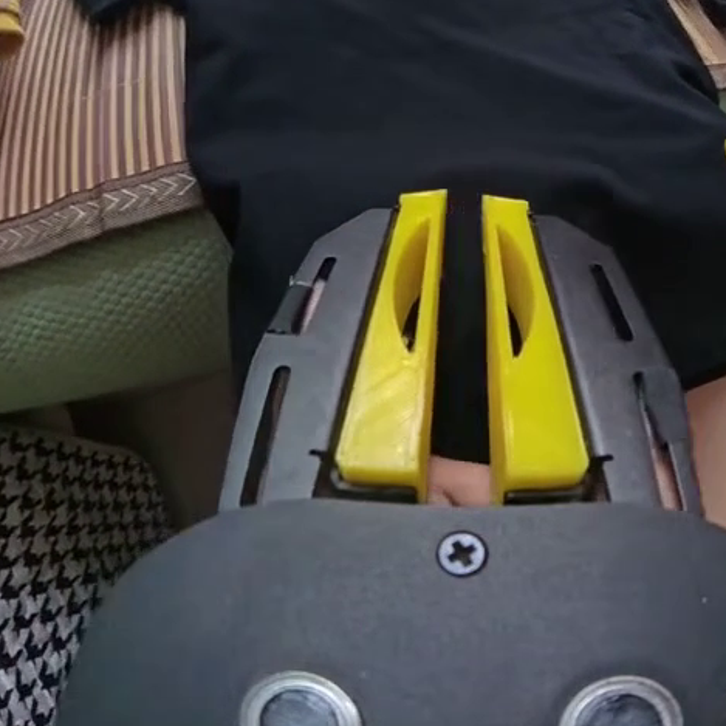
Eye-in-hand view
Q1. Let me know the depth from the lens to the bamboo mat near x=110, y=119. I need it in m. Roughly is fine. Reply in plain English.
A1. The camera is separated from the bamboo mat near x=110, y=119 by 0.28 m.

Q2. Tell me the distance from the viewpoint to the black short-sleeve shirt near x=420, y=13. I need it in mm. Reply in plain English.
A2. The distance from the camera to the black short-sleeve shirt near x=420, y=13 is 292 mm.

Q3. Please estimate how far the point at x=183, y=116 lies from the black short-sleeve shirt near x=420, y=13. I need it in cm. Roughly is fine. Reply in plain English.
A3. The distance from the point at x=183, y=116 to the black short-sleeve shirt near x=420, y=13 is 22 cm.

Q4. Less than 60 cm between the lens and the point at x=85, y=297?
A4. Yes.

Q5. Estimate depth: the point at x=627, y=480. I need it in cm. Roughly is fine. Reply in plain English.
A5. From the lens, the point at x=627, y=480 is about 6 cm away.

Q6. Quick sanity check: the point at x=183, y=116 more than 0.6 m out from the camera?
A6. No.

